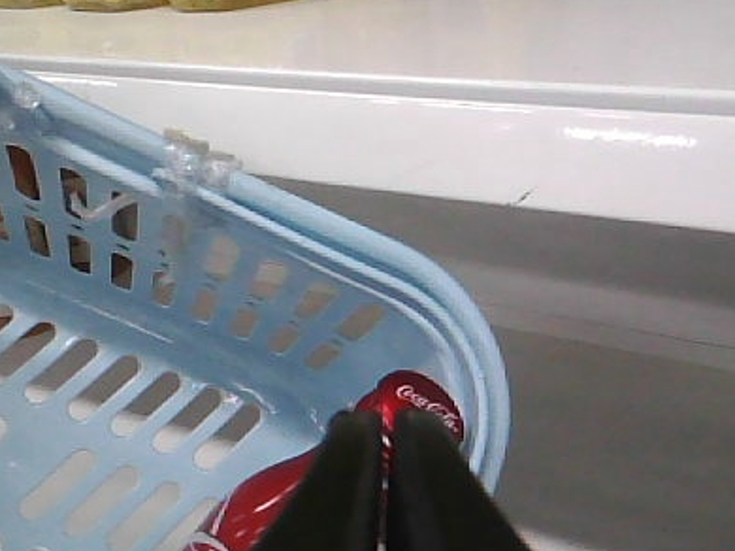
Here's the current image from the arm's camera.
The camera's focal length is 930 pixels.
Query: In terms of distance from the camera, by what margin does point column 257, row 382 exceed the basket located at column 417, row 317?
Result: Approximately 12.7 cm.
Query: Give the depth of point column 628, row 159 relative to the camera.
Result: The depth is 24.8 cm.
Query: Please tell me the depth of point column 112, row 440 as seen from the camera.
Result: 35.7 cm, roughly.
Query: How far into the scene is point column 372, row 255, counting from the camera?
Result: Estimated at 21.9 cm.
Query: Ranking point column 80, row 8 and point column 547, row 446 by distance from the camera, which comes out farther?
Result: Point column 547, row 446, by depth.
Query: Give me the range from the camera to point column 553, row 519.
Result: It's roughly 52.6 cm from the lens.
